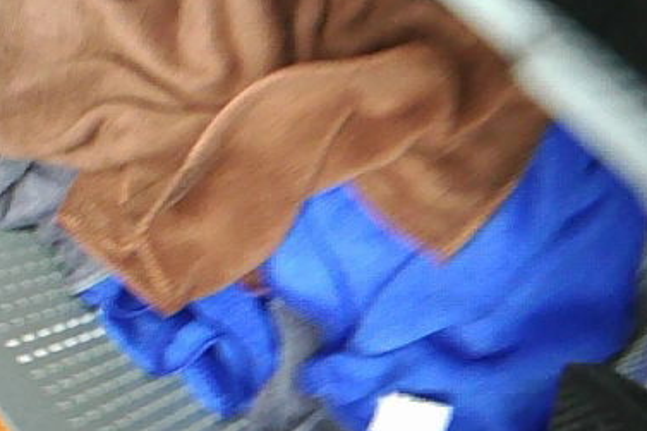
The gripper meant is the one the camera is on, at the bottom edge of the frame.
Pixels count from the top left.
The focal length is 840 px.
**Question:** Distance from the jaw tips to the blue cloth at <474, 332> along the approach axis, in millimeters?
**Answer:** Along the gripper's pointing direction, the blue cloth at <474, 332> lies ahead of the fingertips by 181 mm.

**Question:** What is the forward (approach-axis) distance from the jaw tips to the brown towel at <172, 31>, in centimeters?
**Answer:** Along the gripper's pointing direction, the brown towel at <172, 31> lies ahead of the fingertips by 27.1 cm.

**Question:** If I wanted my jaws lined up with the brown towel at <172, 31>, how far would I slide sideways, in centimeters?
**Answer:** Laterally, the brown towel at <172, 31> lies away from the gripper tips by 1.4 cm to the left.

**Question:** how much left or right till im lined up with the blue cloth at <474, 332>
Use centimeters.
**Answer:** Measured left/right from the fingertips, the blue cloth at <474, 332> sits 10.2 cm to the right.

